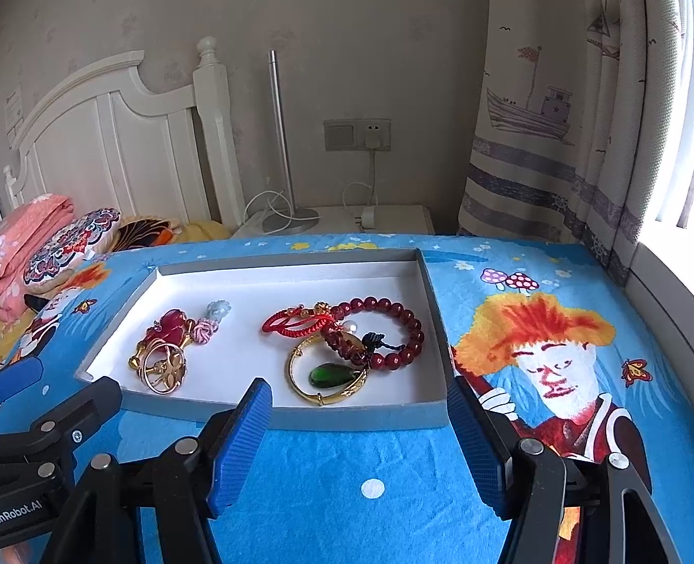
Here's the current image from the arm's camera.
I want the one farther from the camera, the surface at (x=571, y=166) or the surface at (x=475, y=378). The surface at (x=571, y=166).
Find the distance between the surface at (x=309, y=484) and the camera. About 5.9 in.
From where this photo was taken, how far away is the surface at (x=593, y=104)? About 11.3 in.
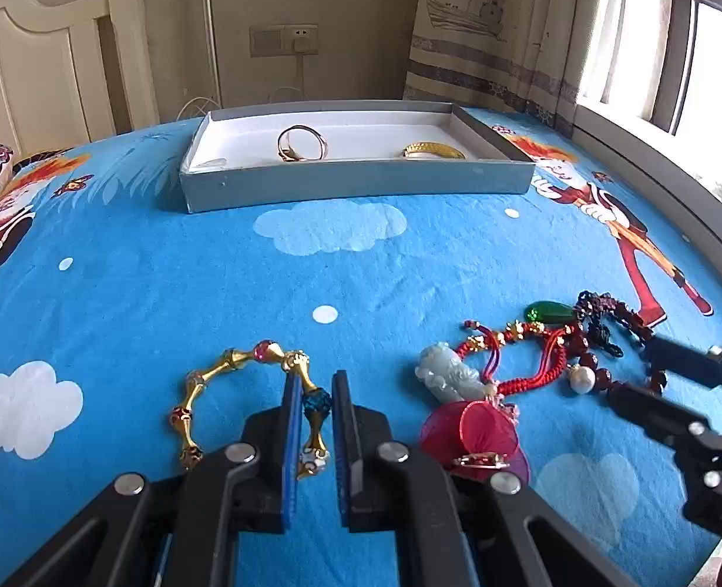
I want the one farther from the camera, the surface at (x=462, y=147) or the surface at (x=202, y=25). The surface at (x=202, y=25).
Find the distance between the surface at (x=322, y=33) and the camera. About 29.8 in.
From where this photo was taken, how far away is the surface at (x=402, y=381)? About 6.2 in.
